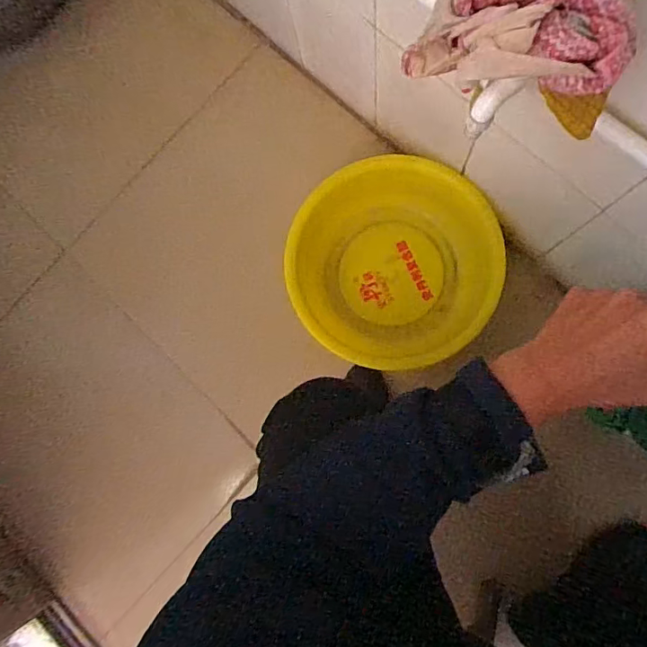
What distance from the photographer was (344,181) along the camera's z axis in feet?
2.854

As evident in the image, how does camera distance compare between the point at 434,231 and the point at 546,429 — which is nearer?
the point at 546,429

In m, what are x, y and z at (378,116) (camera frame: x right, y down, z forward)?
(0.098, -0.367, 0.892)

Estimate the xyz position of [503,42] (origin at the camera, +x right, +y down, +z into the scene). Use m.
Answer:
(0.115, -0.179, 0.322)

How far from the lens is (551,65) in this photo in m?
0.329

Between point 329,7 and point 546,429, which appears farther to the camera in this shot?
point 329,7

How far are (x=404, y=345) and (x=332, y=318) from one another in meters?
0.134

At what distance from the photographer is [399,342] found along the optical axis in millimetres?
875

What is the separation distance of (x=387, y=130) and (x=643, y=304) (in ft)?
2.124

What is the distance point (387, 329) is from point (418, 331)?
0.175 feet

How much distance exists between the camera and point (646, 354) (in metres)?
0.339

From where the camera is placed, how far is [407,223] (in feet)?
3.038

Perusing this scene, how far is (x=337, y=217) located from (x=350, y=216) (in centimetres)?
2.8

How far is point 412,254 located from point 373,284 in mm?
89

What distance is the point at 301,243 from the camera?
848 mm

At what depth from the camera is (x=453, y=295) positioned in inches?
35.00

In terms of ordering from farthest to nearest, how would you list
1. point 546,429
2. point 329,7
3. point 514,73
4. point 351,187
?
1. point 351,187
2. point 329,7
3. point 546,429
4. point 514,73

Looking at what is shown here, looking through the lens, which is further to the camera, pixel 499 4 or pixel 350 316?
pixel 350 316

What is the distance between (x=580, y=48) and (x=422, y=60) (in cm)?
13.2

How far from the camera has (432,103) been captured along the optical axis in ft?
2.621

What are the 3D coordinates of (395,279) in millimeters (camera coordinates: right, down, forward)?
(131, -80, 909)

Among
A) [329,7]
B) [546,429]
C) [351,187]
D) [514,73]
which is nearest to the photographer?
[514,73]

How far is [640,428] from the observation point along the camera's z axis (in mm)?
627
